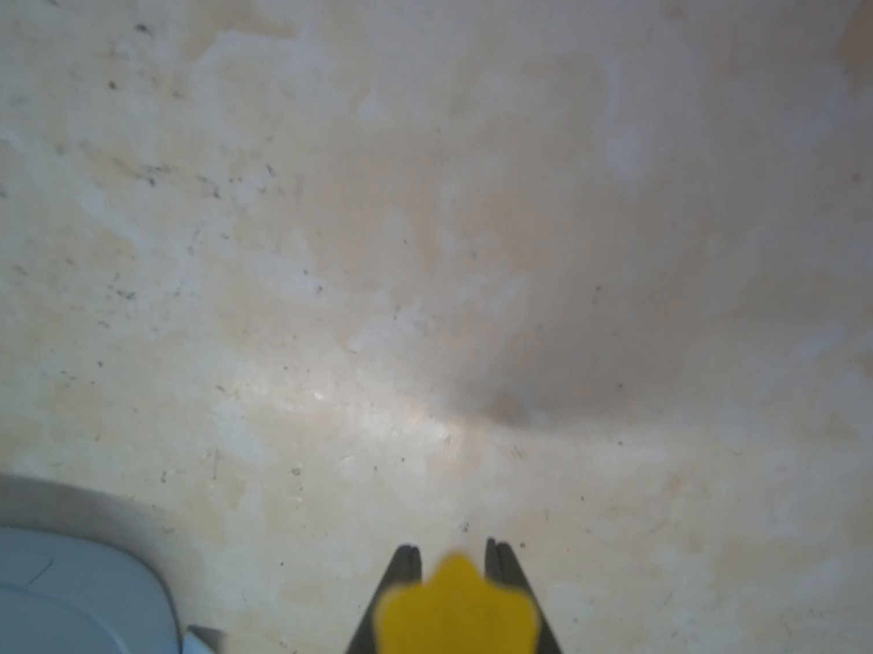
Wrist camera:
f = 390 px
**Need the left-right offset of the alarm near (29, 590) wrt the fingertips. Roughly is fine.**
144 mm left

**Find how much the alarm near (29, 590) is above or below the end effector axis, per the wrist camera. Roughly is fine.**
43 mm down

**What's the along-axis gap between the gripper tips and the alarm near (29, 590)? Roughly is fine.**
Approx. 15 mm

